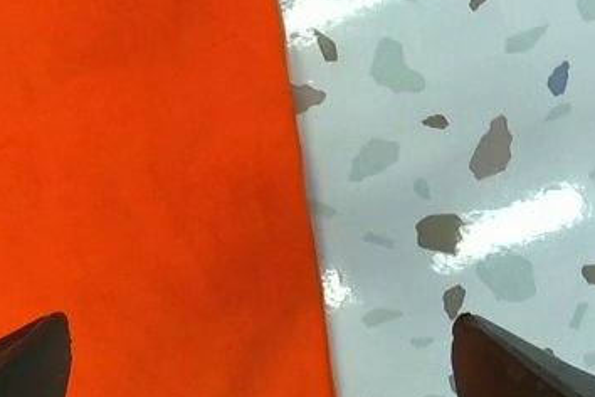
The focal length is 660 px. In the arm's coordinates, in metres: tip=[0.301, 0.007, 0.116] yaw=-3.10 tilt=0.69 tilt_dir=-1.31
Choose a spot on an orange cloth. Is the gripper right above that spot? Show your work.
Orange cloth: at (4, 106)
Spot straight below the gripper: (309, 244)
Offset right in the image ≈ -0.118 m
Offset up in the image ≈ 0.051 m
Image right, in the arm's axes = (cos(yaw), sin(yaw)) = (cos(-3.10), sin(-3.10)) = (-0.999, -0.042)
Image up, in the arm's axes = (-sin(yaw), cos(yaw)) = (0.042, -0.999)
Move = offset right × image right + offset up × image up = -0.118 × (-0.999, -0.042) + 0.051 × (0.042, -0.999) = (0.120, -0.046) m
New position = tip + move = (0.301, 0.007) + (0.120, -0.046) = (0.421, -0.039) m
Distance to move = √(0.120² + (-0.046)²) = 0.129 m
Lined up (within 0.02 m)? 0.129 ≥ 0.02, so no
